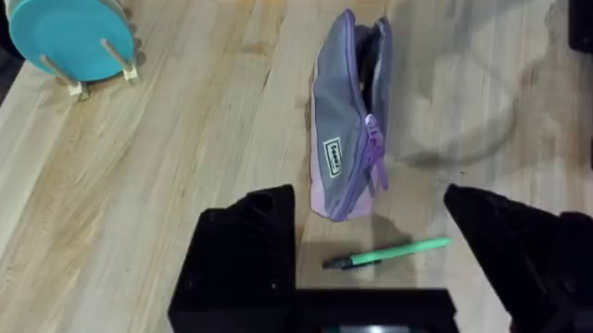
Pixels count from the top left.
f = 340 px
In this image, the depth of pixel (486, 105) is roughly 0.428 meters.
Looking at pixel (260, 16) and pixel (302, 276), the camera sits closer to pixel (302, 276).
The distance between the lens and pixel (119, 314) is 0.357 meters.
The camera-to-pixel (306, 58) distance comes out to 0.447 meters.
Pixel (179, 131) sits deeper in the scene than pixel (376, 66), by 0.083 meters.
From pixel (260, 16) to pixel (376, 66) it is 0.214 meters.
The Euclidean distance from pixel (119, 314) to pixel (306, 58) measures 0.372 meters.
